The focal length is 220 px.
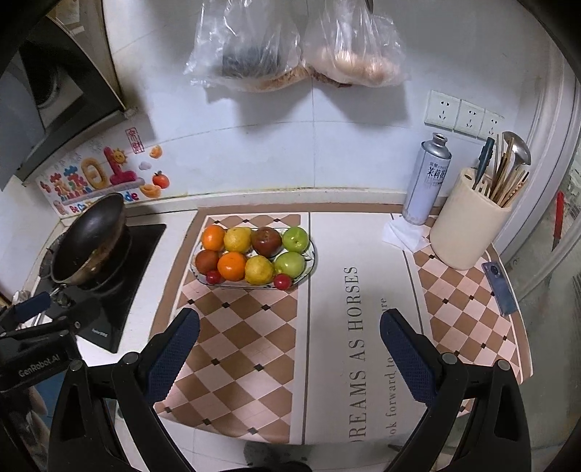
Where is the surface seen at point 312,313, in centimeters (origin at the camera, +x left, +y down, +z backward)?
(-4.4, 12.7, -41.2)

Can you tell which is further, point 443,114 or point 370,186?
point 370,186

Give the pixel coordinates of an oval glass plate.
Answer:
(311,262)

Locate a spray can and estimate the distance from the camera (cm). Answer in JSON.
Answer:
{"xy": [429, 180], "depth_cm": 42.9}

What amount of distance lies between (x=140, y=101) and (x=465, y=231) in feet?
2.628

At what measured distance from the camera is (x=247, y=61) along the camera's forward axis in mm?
251

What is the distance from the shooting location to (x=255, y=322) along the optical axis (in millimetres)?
410

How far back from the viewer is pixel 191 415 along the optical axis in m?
0.289

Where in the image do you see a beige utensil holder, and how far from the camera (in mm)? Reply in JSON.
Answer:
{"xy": [468, 225], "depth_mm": 355}

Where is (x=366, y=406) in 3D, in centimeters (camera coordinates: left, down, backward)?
(-13.0, 26.7, -28.9)

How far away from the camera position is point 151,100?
1.223 feet

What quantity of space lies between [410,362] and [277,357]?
0.332 m

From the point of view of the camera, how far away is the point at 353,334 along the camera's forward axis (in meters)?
0.378

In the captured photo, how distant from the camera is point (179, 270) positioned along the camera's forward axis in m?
0.499

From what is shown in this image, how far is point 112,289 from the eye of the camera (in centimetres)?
46.0

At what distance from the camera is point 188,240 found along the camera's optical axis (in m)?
0.560

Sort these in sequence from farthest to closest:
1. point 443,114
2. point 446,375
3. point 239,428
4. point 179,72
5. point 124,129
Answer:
point 124,129 > point 443,114 > point 179,72 > point 239,428 > point 446,375

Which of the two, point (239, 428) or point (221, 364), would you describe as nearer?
point (239, 428)

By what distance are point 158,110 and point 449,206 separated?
711 mm

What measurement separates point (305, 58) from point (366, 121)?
202 millimetres
